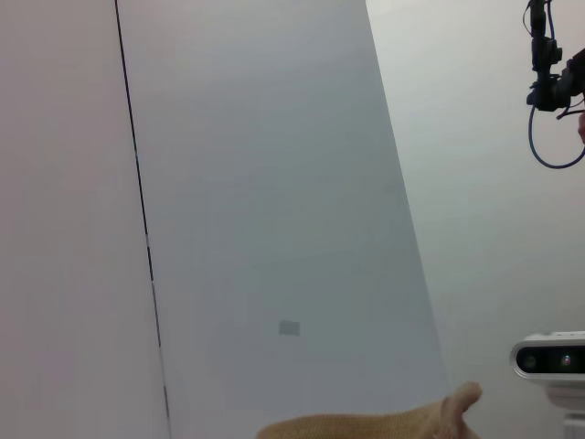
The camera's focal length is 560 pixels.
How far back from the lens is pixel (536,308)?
152.3 centimeters
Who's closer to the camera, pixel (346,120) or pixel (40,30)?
Pixel (40,30)
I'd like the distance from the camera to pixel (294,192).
87.9 centimeters
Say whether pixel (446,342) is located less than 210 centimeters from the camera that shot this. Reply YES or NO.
YES
